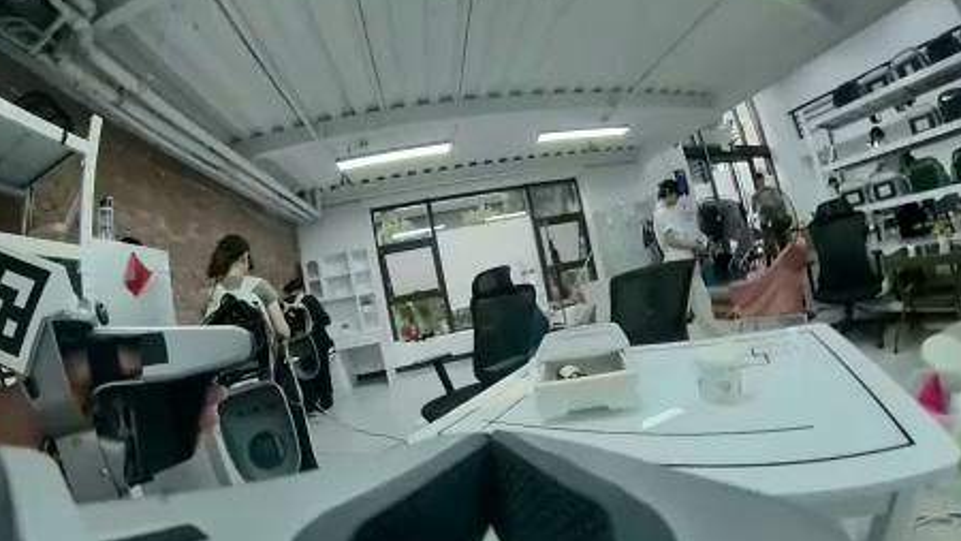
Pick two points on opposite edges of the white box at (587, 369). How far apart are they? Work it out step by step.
Physical size ≈ 19.6 cm
Edges: (537, 376), (630, 363)
Size in pixels = sqrt((630 - 537)^2 + (376 - 363)^2) = 94 px
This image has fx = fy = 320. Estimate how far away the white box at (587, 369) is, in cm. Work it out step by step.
Distance from the camera = focal length * physical size / size in pixels = 320 * 19.6 / 94 = 66.7 cm
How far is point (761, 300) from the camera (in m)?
2.276
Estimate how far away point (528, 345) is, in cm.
168.4
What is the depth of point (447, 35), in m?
2.032
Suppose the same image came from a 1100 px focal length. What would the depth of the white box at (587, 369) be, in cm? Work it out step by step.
Distance from the camera = focal length * physical size / size in pixels = 1100 * 19.6 / 94 = 229.4 cm
